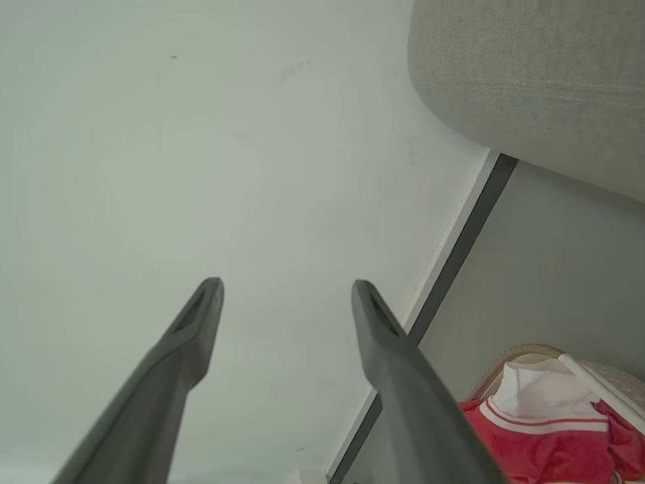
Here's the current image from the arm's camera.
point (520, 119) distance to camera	10.1 inches
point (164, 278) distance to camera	23.0 inches
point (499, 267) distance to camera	24.5 inches
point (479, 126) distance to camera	12.7 inches
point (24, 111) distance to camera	16.9 inches
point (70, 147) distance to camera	18.2 inches
